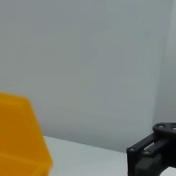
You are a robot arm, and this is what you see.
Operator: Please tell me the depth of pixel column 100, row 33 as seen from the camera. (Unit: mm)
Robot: about 878 mm
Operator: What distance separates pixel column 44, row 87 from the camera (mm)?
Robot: about 898 mm
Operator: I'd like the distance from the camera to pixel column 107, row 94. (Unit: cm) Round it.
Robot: about 89 cm
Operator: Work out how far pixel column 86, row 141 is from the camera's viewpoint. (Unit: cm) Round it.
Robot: about 91 cm
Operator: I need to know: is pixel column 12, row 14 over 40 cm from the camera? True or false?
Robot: true
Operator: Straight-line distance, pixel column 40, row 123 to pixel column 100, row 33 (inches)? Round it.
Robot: about 7 in
